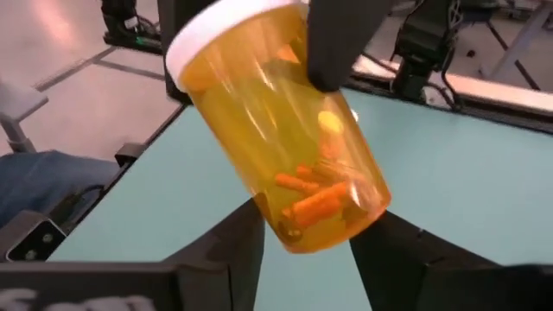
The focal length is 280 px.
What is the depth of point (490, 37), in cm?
304.1
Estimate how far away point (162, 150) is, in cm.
39.0
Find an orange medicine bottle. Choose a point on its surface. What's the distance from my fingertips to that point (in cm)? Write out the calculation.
Where the fingertips would meet: at (305, 204), depth ≈ 10.9 cm
Orange medicine bottle: at (285, 130), depth ≈ 7.3 cm
Forward = object depth - fingertip depth = 7.3 - 10.9 = -3.6 cm
Right of the fingertips ≈ -0.9 cm
Down from the fingertips ≈ -2.5 cm
Straight-line distance = √(forward² + right² + down²) = √((-3.6)² + (-0.9)² + (-2.5)²) = 4.5 cm
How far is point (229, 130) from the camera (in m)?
0.08
